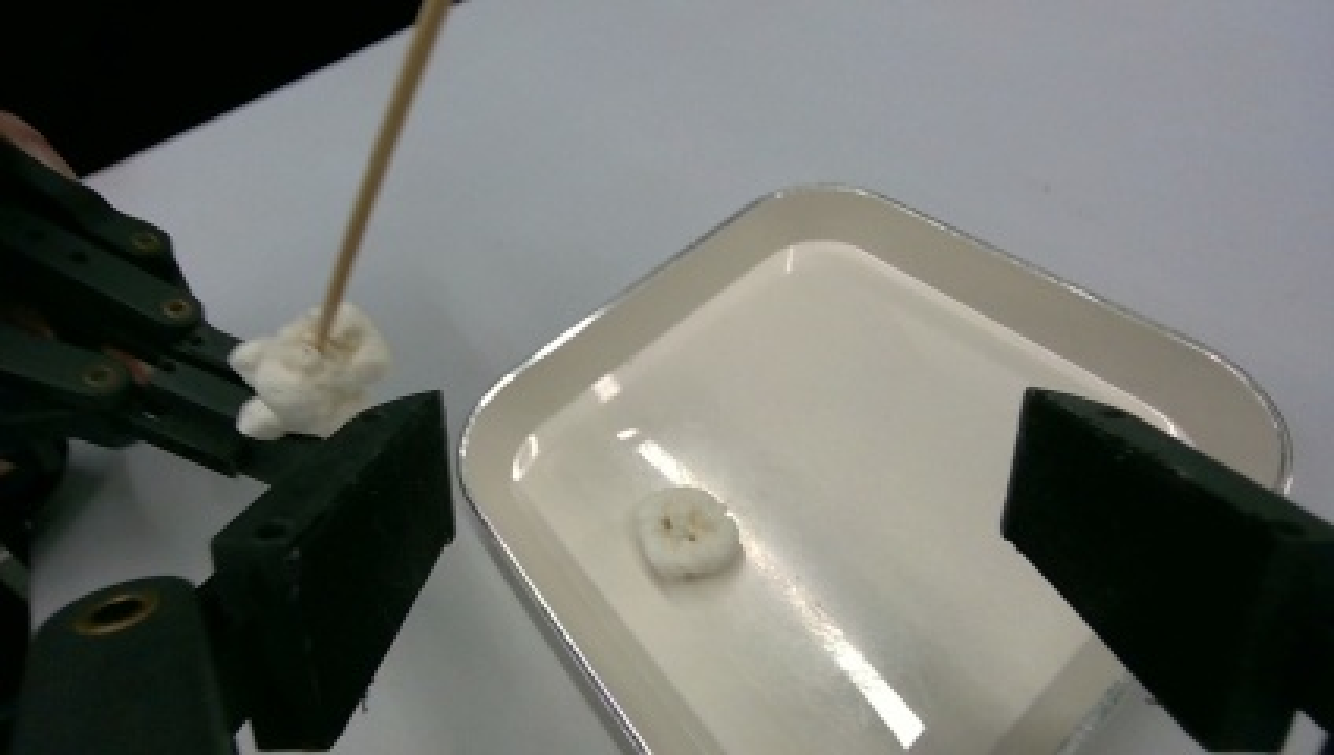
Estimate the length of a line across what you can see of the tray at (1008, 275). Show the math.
True size: about 15.2 cm
Edges: (609, 306), (1114, 696)
Size in the image = sqrt((1114 - 609)^2 + (696 - 306)^2) = 638 px
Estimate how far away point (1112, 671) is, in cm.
12.7
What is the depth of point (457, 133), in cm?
33.5
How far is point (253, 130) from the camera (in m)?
0.383
